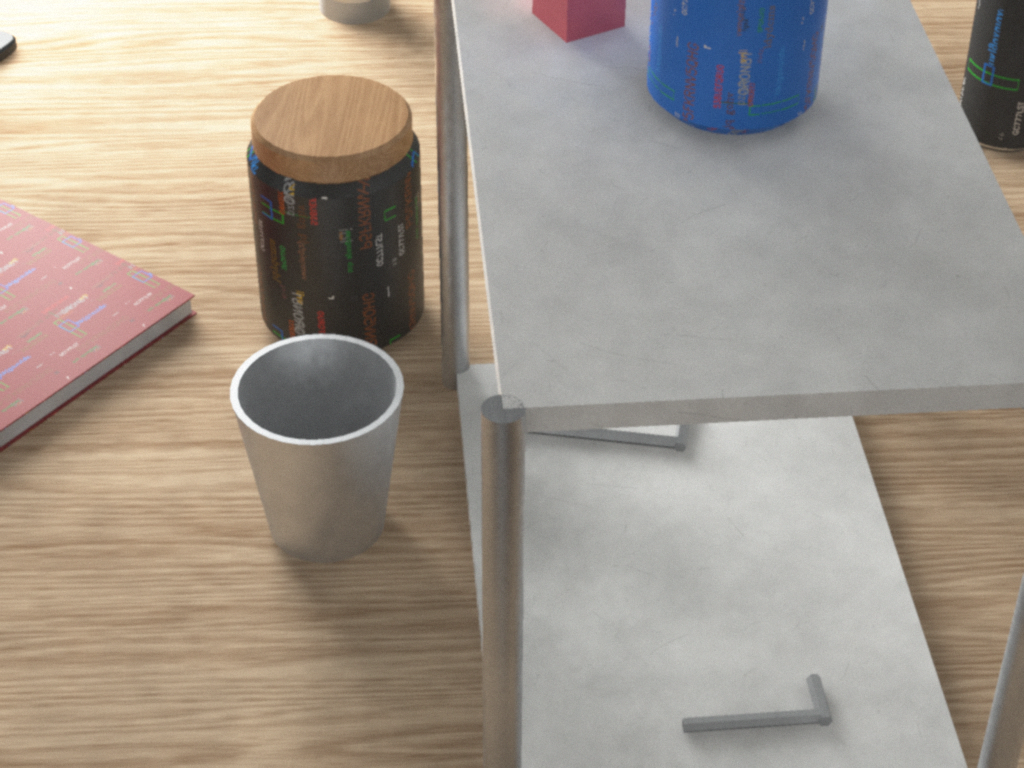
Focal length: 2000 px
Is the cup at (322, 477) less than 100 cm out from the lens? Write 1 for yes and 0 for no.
1
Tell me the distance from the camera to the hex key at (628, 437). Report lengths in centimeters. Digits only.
92.7
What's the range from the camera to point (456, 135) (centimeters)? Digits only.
88.2
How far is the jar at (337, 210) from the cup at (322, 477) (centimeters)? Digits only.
15.1
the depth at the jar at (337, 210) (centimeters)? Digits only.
93.1
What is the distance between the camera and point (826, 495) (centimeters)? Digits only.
90.3
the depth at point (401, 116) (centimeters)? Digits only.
94.5
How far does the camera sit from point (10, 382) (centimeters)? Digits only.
95.9
